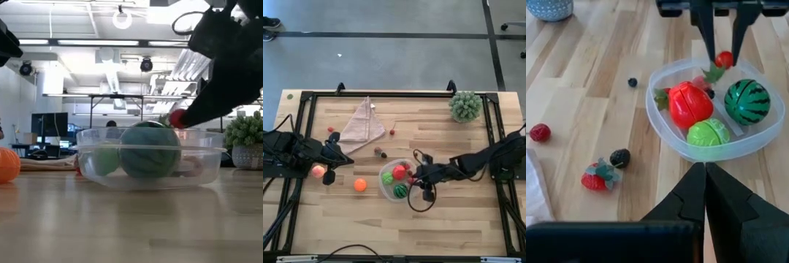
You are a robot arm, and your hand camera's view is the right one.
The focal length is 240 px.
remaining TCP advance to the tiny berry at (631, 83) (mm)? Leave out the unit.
302
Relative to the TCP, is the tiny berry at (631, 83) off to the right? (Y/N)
N
